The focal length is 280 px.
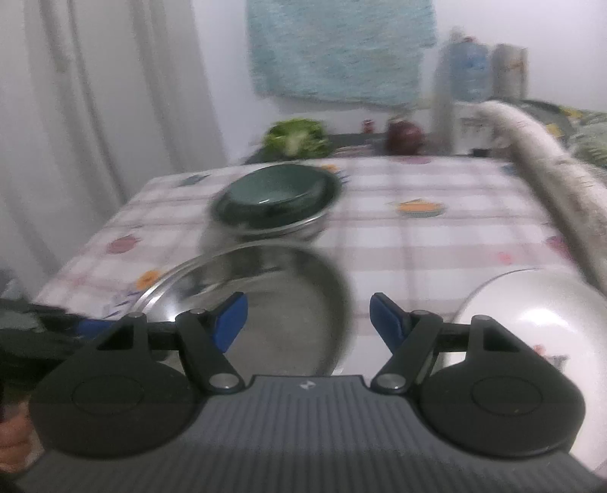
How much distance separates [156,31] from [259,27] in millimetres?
776

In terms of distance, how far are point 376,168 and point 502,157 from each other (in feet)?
1.057

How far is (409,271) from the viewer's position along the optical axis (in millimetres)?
263

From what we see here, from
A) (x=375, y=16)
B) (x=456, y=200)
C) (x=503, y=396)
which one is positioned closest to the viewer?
(x=503, y=396)

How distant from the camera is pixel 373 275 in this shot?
26.7 centimetres

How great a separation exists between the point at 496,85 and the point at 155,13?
2.250 m

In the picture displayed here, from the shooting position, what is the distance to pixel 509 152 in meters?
0.483

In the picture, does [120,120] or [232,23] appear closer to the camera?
[120,120]

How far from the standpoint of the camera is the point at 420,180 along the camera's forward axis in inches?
16.36

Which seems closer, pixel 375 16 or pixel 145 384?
pixel 145 384

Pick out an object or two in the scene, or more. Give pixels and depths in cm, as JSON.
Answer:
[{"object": "white plate", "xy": [531, 303], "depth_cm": 17.8}]

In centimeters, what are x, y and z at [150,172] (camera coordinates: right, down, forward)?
(-90.7, -34.2, 142.5)

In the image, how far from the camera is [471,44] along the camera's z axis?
1232 millimetres

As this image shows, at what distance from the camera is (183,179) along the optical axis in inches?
22.54

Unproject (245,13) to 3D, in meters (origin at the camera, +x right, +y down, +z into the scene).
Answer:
(-0.473, -1.652, 1.632)

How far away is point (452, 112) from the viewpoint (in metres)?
1.552

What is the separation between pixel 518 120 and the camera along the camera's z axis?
0.447 meters

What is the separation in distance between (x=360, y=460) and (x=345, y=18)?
212.9 cm
